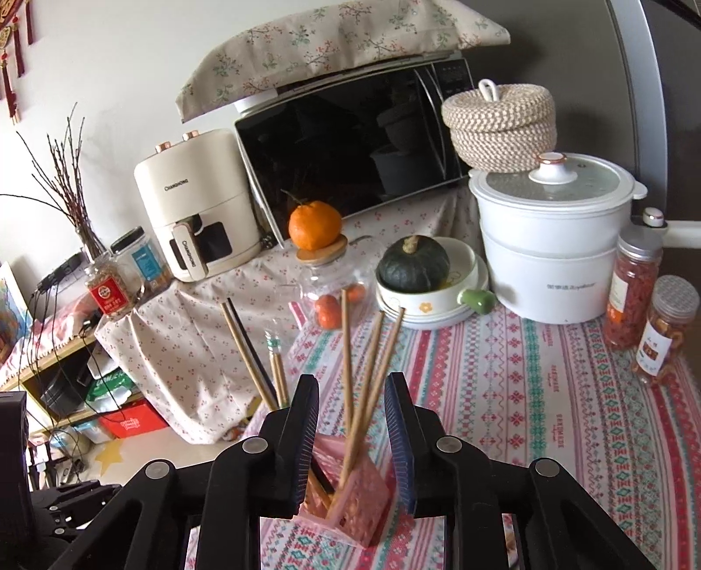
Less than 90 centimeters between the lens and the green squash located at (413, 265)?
Yes
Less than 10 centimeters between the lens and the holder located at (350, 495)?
No
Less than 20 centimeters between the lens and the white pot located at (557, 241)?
No
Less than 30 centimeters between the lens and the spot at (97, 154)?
No
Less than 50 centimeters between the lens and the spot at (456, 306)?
Yes
